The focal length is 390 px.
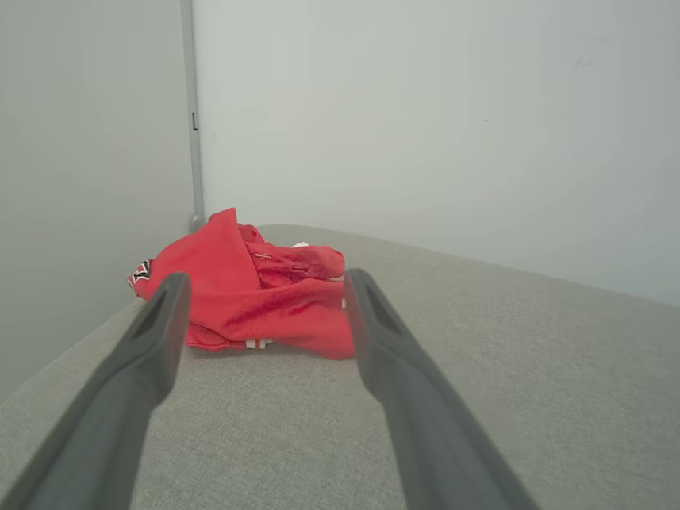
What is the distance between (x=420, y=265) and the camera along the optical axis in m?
0.495

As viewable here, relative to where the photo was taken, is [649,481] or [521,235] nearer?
[649,481]

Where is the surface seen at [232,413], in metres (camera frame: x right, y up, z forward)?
(-0.077, -0.114, 0.269)

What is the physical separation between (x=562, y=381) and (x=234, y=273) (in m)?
0.284

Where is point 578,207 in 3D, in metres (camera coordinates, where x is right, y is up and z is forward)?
(0.370, 0.075, 0.653)

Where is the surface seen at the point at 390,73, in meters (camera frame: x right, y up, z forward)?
(0.082, 0.301, 0.655)

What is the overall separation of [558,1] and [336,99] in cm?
34.2

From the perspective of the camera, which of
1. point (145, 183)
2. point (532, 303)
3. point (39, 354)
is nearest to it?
point (532, 303)

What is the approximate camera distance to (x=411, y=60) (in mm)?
639

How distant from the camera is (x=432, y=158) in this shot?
2.258ft

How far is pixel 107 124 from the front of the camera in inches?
23.33

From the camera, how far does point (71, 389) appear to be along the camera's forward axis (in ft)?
0.917

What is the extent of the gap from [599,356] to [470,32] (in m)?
0.486

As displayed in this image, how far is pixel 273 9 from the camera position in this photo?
662 millimetres

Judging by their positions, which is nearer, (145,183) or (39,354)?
(39,354)

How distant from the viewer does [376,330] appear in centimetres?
8.1

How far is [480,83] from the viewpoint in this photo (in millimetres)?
625

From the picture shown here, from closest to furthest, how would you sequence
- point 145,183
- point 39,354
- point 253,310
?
point 253,310, point 39,354, point 145,183

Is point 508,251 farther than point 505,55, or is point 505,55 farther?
point 508,251

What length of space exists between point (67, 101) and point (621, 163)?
0.826 metres

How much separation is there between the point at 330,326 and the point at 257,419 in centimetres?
9.6

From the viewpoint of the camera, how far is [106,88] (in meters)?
0.576

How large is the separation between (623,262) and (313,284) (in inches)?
22.45
